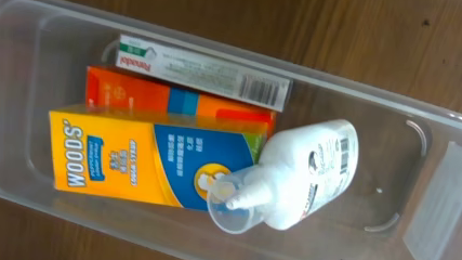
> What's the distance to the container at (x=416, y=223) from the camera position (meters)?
about 0.282 meters
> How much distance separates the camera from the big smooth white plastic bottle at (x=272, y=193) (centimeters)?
about 19.9 centimeters
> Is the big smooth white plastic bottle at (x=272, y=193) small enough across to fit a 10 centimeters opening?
yes
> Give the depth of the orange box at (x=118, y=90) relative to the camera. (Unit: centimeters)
about 25.9 centimeters
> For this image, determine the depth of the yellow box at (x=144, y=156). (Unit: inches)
about 9.0 inches
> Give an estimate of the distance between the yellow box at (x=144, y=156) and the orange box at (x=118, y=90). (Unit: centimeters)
about 6.5 centimeters
